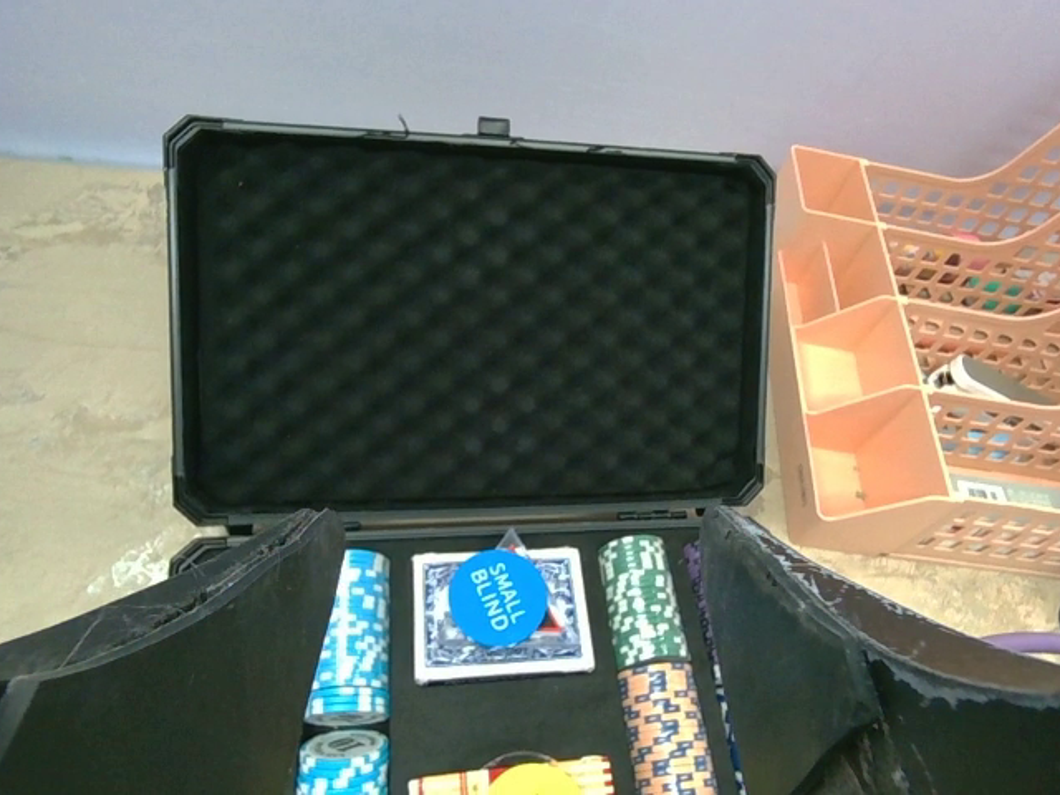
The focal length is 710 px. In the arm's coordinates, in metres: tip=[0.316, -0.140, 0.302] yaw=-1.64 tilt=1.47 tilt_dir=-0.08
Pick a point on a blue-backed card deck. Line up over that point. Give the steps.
Blue-backed card deck: pixel (454, 658)
Going straight down, the gripper lands at: (450, 749)
Error right in the picture ≈ -0.002 m
Error up in the picture ≈ 0.039 m
Picture right, in the arm's axes = (cos(yaw), sin(yaw)) = (cos(-1.64), sin(-1.64)) = (-0.069, -0.998)
Picture up, in the arm's axes = (-sin(yaw), cos(yaw)) = (0.998, -0.069)
Move = error right × picture right + error up × picture up = -0.002 × (-0.069, -0.998) + 0.039 × (0.998, -0.069) = (0.039, -0.001) m
Target = tip + move = (0.316, -0.140) + (0.039, -0.001) = (0.355, -0.141) m
Distance to move = √(0.039² + (-0.001)²) = 0.039 m
Lined up to begin with (within 0.02 m)? 0.039 ≥ 0.02, so no
